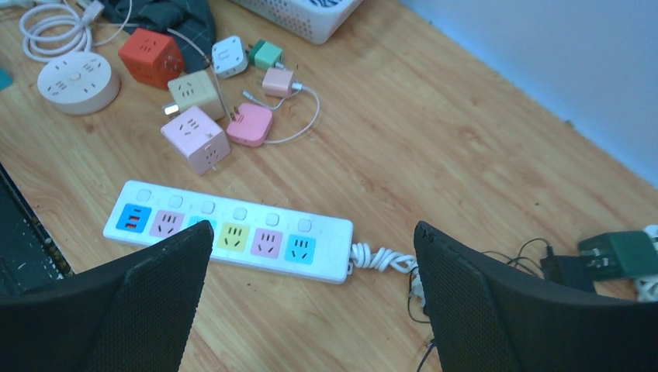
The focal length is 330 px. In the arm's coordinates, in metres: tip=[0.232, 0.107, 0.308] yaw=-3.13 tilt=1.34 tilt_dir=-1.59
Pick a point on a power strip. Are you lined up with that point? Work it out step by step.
Power strip: pixel (272, 239)
Where the gripper would land if lowered straight down: (294, 306)
Error right in the image: about -0.031 m
Error up in the image: about 0.074 m
Image right, in the arm's axes = (cos(yaw), sin(yaw)) = (cos(-3.13), sin(-3.13)) = (-1.000, -0.012)
Image up, in the arm's axes = (-sin(yaw), cos(yaw)) = (0.012, -1.000)
Move = error right * image right + error up * image up = -0.031 * (-1.000, -0.012) + 0.074 * (0.012, -1.000) = (0.032, -0.074) m
Goal = tip + move = (0.232, 0.107) + (0.032, -0.074) = (0.264, 0.033) m
Length of the move = sqrt(0.032^2 + (-0.074)^2) = 0.081 m
Lined up (within 0.02 m)? 0.081 >= 0.02, so no
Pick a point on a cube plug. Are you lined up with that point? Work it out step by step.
Cube plug: pixel (252, 118)
Where the gripper would land if lowered straight down: (294, 306)
Error right in the image: about -0.076 m
Error up in the image: about 0.264 m
Image right, in the arm's axes = (cos(yaw), sin(yaw)) = (cos(-3.13), sin(-3.13)) = (-1.000, -0.012)
Image up, in the arm's axes = (-sin(yaw), cos(yaw)) = (0.012, -1.000)
Move = error right * image right + error up * image up = -0.076 * (-1.000, -0.012) + 0.264 * (0.012, -1.000) = (0.079, -0.263) m
Goal = tip + move = (0.232, 0.107) + (0.079, -0.263) = (0.311, -0.156) m
Length of the move = sqrt(0.079^2 + (-0.263)^2) = 0.275 m
Lined up (within 0.02 m)? 0.275 >= 0.02, so no
